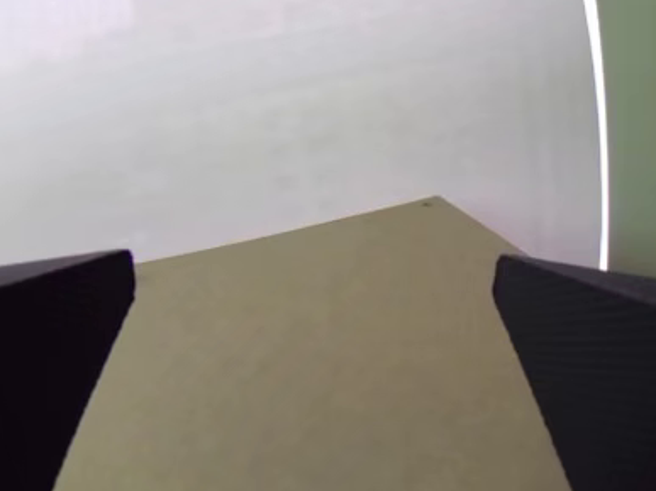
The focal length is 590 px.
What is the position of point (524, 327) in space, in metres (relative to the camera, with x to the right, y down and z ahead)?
(0.035, 0.016, 0.100)

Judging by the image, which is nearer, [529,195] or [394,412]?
[394,412]

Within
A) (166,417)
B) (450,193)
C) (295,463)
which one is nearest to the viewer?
(295,463)

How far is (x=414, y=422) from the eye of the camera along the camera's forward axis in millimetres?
295

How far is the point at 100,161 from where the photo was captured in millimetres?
547

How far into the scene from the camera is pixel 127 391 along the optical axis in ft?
1.165

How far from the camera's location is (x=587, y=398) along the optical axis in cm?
7.9

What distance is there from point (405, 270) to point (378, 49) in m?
0.255

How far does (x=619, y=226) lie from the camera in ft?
2.456

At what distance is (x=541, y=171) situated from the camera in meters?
0.682

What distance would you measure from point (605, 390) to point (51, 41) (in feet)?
1.858

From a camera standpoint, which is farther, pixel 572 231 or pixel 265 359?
pixel 572 231

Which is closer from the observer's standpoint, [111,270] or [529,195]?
[111,270]

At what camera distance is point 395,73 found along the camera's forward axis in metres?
0.594

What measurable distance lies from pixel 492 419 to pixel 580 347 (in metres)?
0.223

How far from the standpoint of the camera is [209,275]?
1.672 ft

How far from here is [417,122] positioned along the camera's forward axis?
2.029ft

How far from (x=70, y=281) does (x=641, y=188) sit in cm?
81.8

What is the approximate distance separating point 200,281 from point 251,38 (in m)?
0.244

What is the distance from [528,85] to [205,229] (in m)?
0.401

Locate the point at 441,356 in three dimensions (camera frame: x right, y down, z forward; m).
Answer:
(0.068, 0.069, 0.346)

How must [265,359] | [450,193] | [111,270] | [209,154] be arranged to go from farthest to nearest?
[450,193] > [209,154] > [265,359] > [111,270]

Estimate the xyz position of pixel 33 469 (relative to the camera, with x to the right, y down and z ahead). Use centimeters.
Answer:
(-4.2, 3.5, 7.4)
